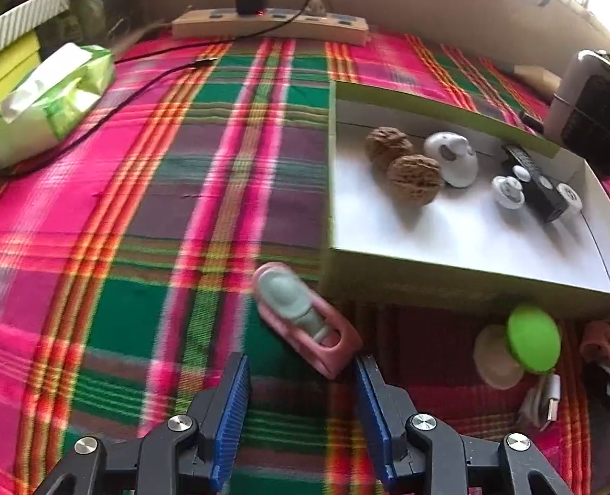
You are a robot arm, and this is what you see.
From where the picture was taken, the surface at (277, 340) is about 13.0 centimetres away.
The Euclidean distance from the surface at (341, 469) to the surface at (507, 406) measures 8.6 centimetres.
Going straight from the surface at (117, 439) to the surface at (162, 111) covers 22.8 centimetres.
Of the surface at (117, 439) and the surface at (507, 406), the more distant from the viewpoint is the surface at (507, 406).
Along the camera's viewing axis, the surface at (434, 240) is 16.8 centimetres out.
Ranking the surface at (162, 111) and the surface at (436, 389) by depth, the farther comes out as the surface at (162, 111).
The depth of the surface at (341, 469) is 10.1 centimetres.
